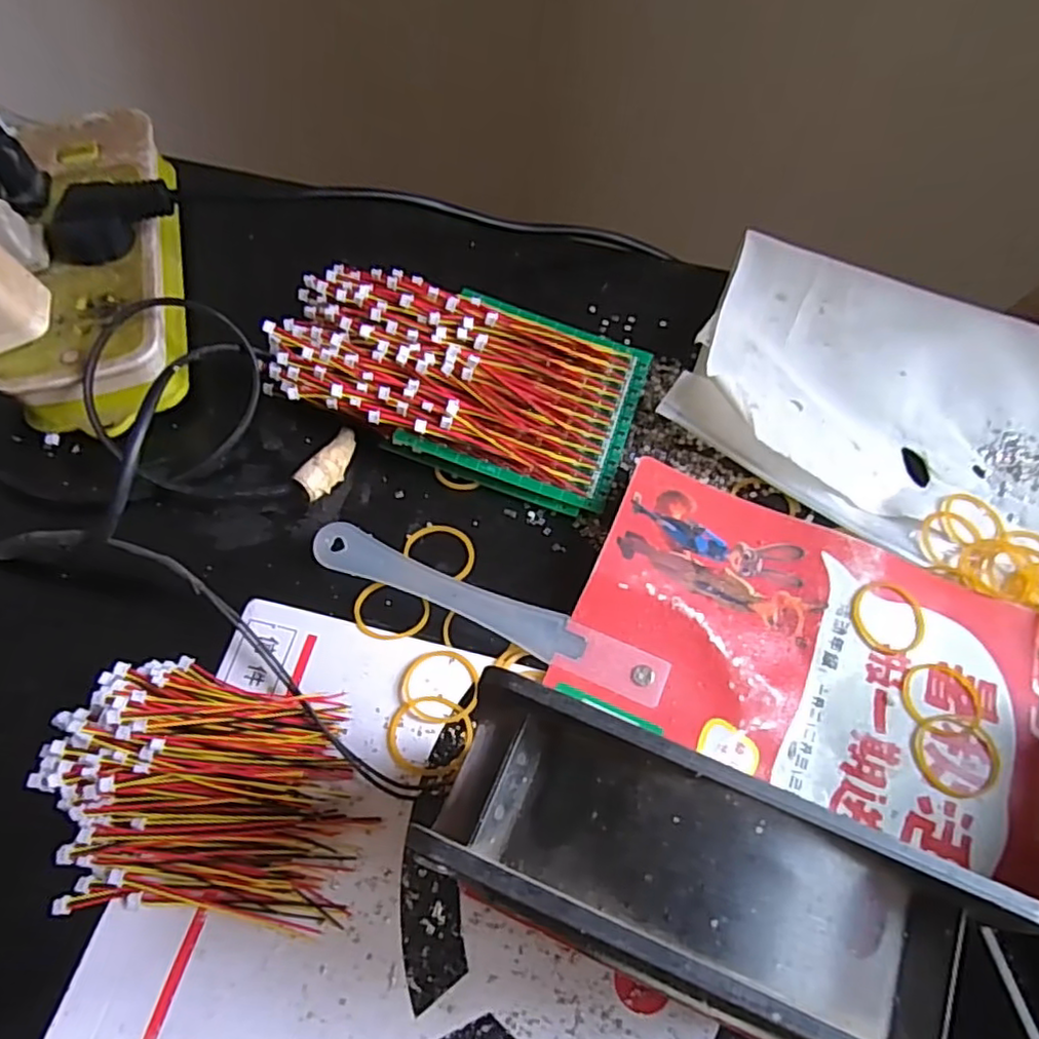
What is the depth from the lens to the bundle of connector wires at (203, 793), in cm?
23.2
